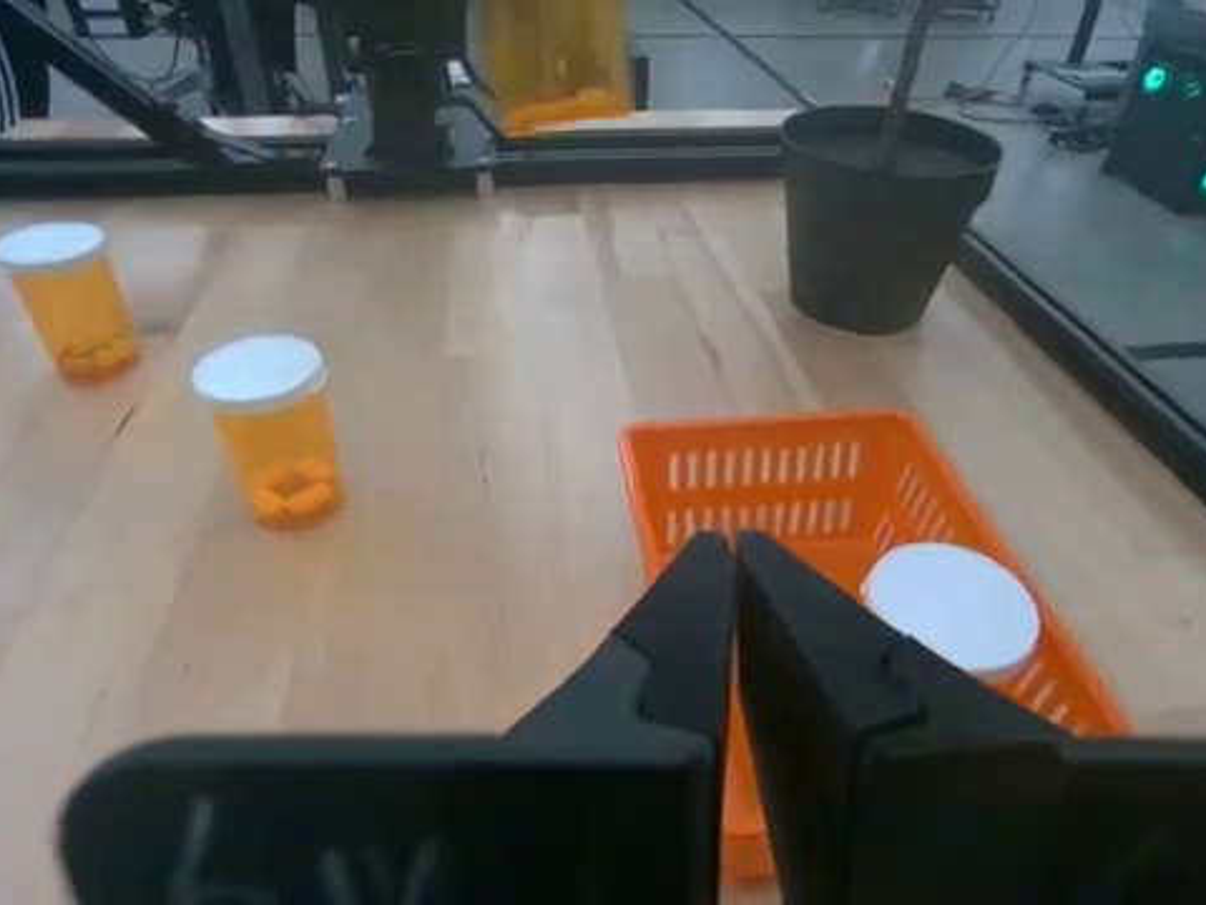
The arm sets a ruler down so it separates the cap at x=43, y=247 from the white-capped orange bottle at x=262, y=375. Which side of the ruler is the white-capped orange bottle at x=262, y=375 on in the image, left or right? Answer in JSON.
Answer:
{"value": "right"}
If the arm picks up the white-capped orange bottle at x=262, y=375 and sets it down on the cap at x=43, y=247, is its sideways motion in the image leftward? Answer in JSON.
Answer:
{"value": "yes"}
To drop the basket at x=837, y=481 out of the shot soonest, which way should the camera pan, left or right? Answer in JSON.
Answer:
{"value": "left"}
